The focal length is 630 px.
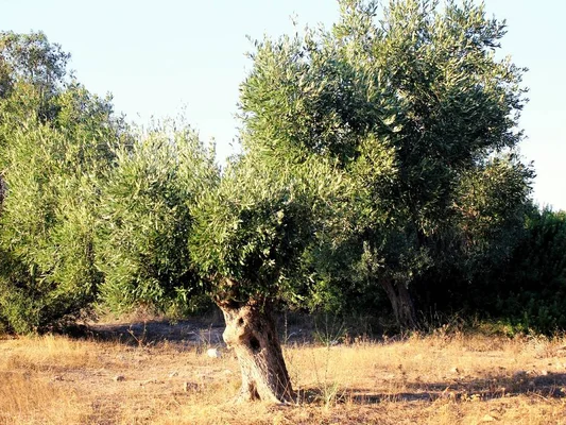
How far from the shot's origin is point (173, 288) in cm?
1121

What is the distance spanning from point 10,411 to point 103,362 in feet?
19.9

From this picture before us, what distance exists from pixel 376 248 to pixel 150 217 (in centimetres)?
1229

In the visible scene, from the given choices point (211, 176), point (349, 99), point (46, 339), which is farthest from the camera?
point (46, 339)

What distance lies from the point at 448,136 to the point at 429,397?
8.18 m

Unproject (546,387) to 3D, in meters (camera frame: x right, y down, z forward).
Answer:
(6.06, 4.02, 14.68)

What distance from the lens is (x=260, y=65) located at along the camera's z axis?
15579mm

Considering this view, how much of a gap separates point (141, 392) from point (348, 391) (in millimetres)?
4718

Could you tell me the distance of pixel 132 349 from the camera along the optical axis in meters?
21.2

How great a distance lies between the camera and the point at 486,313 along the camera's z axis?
77.9ft

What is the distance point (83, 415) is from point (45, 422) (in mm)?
707

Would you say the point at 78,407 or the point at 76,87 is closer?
the point at 78,407

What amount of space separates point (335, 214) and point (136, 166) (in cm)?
403

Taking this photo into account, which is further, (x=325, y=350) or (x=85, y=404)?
(x=325, y=350)

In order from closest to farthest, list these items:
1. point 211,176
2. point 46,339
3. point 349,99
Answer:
point 211,176, point 349,99, point 46,339

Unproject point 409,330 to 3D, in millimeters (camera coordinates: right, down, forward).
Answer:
(4495, 4213, 22598)

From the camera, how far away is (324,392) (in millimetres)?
12681

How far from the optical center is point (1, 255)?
2003 cm

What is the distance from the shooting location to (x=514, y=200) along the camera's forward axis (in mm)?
22381

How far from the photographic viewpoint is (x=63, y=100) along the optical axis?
72.9 feet

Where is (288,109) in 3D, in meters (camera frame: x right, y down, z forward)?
(0.13, -2.53, 15.60)

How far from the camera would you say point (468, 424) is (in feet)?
37.2
